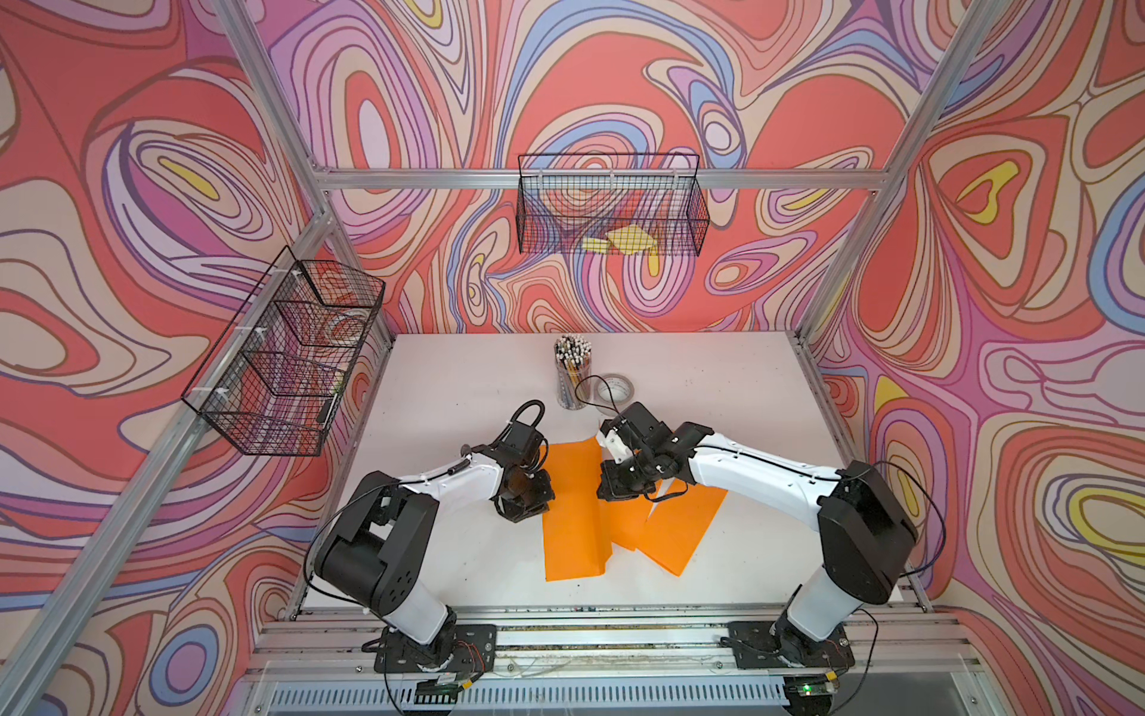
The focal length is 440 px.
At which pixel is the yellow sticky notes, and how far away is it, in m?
(632, 239), 0.934 m
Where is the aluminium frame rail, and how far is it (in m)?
(587, 659), 0.742 m
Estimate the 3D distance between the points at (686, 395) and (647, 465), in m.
0.450
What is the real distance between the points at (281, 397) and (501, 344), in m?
0.585
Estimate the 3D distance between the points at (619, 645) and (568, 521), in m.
0.243
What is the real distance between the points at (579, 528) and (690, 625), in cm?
26.2
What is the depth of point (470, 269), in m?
1.114
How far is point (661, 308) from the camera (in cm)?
121.4
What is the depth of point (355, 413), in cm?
110.8
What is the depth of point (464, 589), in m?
0.837
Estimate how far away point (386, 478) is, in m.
0.508
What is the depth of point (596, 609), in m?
0.819
